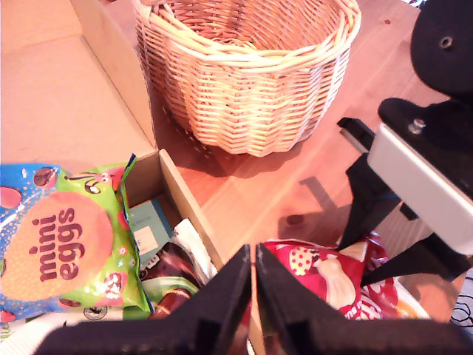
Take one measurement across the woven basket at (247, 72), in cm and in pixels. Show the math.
Physical size ≈ 16.8 cm
Edges: (150, 78), (341, 78)
Size in the image = 341 - 150 = 191 px
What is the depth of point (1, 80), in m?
0.294
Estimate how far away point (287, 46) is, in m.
0.382
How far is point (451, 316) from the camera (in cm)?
28.2
